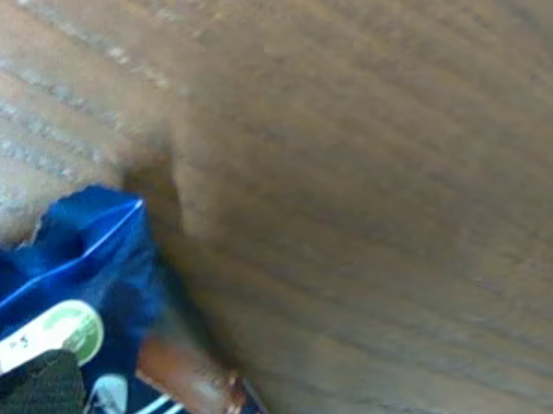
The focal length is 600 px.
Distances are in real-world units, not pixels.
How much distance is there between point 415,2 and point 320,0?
0.061ft

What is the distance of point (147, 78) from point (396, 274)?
62 mm

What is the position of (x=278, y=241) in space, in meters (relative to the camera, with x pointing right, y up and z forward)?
(0.001, -0.007, 0.120)

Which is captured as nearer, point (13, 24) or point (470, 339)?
point (13, 24)

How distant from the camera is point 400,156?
0.119 meters

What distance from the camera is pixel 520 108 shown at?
0.120m

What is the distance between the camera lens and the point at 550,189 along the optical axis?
12.4 centimetres

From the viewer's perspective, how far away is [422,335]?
128 mm

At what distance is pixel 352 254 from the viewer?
0.400ft

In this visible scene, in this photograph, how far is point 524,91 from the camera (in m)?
0.119

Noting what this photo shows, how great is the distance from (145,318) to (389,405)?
58 mm

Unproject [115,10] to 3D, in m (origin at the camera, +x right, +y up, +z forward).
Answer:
(-0.028, 0.035, 0.107)

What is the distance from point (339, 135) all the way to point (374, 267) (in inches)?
1.11

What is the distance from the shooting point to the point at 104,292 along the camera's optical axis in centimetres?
10.4

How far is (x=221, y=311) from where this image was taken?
121 mm

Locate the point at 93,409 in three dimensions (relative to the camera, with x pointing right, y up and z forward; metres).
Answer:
(-0.029, -0.033, 0.104)

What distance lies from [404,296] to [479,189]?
0.028 m

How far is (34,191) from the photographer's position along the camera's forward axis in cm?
11.2

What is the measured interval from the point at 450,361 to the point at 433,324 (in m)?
0.010
